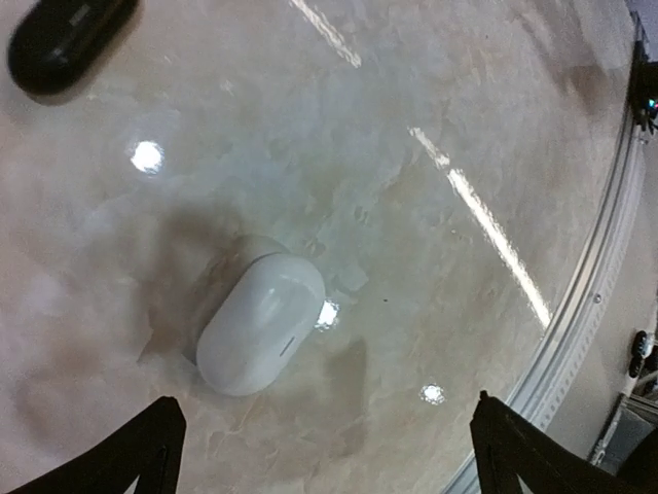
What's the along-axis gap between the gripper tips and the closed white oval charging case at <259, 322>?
52 mm

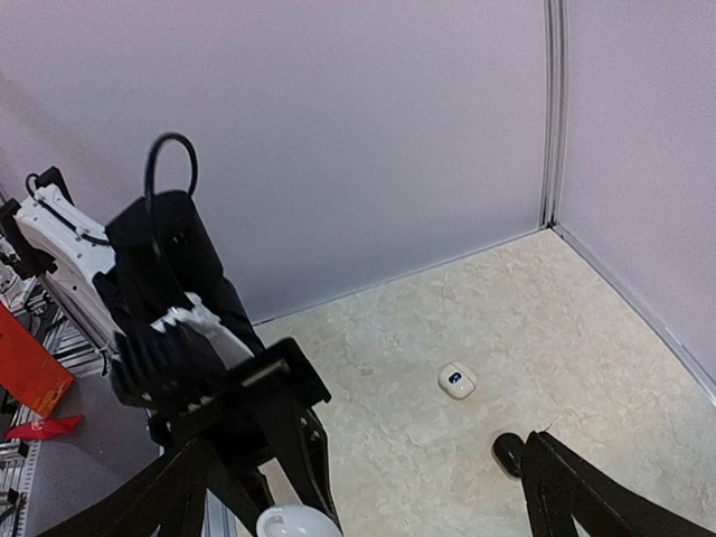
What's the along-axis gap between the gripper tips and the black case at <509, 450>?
217 mm

